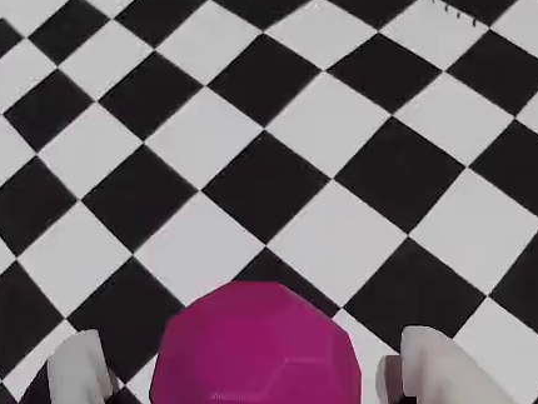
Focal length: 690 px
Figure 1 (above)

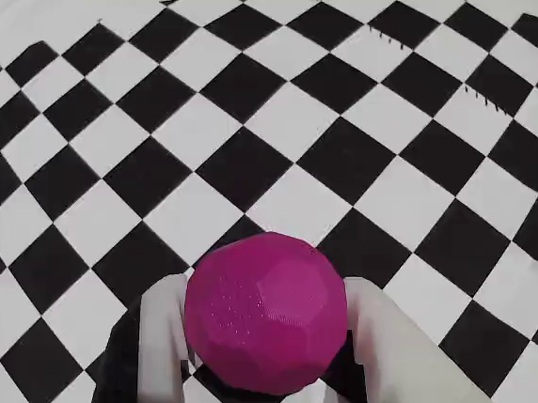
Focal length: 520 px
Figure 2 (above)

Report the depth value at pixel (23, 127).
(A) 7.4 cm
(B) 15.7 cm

(B)

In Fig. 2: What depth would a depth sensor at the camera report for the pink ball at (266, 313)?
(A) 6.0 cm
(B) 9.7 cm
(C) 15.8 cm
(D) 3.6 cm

(B)

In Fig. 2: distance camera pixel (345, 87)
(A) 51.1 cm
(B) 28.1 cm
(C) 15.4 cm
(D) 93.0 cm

(C)

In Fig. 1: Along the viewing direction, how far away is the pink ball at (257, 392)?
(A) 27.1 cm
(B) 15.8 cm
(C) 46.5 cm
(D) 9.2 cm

(D)

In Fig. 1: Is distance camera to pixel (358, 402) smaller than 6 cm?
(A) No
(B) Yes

(A)

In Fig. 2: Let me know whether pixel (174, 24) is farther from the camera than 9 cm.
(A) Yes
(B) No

(A)

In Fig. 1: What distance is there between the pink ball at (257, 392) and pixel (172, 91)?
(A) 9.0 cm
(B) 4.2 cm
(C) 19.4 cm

(A)

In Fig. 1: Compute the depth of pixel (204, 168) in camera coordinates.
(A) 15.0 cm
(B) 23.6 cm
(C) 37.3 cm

(A)

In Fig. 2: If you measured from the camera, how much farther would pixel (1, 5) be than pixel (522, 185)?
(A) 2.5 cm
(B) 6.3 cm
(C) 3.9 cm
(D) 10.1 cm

(B)

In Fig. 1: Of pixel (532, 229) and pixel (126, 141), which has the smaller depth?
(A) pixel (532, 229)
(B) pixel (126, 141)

(A)

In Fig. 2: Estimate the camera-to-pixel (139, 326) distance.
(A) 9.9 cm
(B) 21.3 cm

(A)

